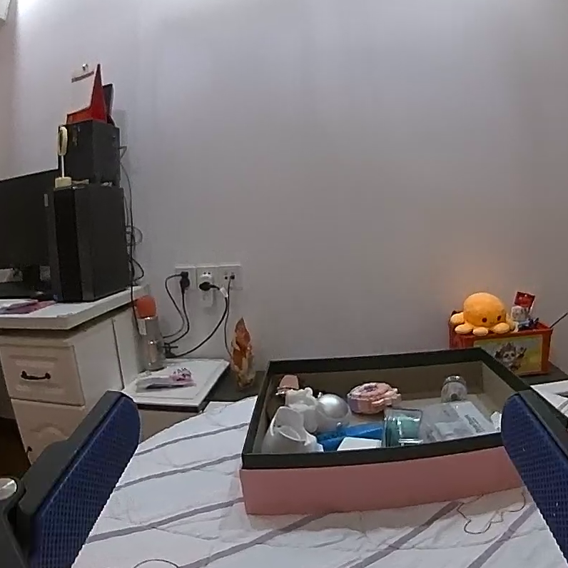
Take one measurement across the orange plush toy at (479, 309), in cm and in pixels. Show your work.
Real size ≈ 14.0 cm
Edges: (478, 292), (483, 336)
Size in the image = √((483 - 478)² + (336 - 292)²) = 44 px
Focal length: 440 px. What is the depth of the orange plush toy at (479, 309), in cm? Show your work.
Depth = focal length · real size / size in the image = 440 · 14.0 / 44 = 140.0 cm
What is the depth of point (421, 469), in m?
0.32
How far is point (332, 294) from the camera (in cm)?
154.3
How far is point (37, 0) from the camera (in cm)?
147.1
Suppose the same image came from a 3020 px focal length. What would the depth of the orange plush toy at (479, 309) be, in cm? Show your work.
Depth = focal length · real size / size in the image = 3020 · 14.0 / 44 = 960.9 cm
